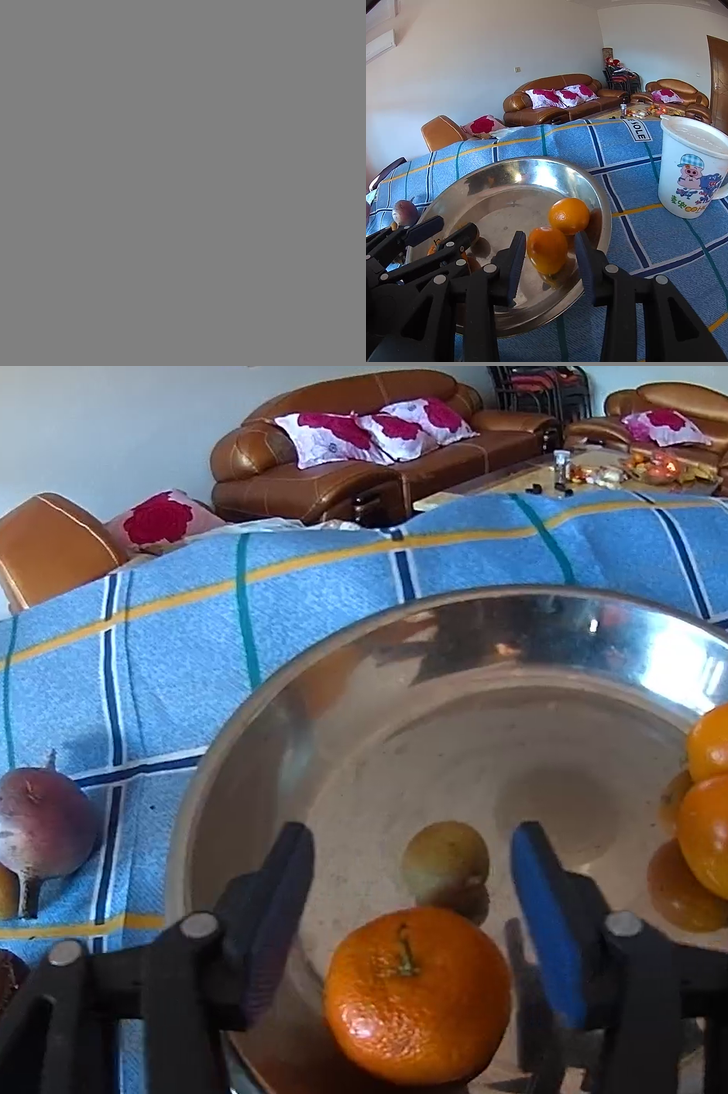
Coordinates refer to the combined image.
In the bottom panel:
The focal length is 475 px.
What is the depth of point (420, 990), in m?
0.09
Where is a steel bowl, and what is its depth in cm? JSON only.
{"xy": [502, 602], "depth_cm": 20.9}
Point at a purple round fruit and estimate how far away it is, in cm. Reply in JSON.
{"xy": [37, 823], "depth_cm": 13.6}
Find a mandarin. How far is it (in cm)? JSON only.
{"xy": [417, 993], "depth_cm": 9.1}
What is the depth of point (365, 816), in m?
0.17
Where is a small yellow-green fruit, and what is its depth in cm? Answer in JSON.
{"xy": [446, 867], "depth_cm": 14.3}
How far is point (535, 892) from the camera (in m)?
0.09
